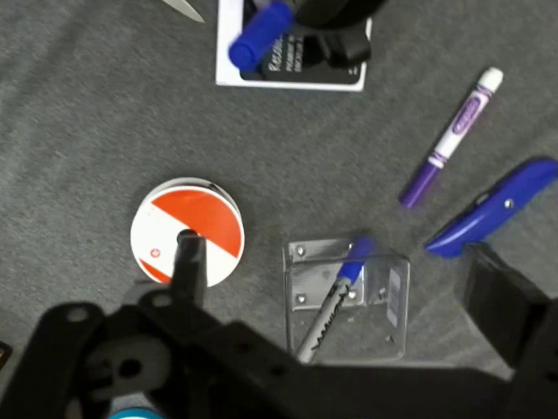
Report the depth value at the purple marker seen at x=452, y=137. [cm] About 42.8 centimetres
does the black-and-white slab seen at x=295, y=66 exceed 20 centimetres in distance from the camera Yes
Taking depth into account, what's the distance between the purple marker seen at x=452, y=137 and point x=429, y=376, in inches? About 14.5 inches
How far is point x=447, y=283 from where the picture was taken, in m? About 0.488 metres
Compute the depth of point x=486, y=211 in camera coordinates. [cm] About 44.5 centimetres
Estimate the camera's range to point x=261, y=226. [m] About 0.442 metres
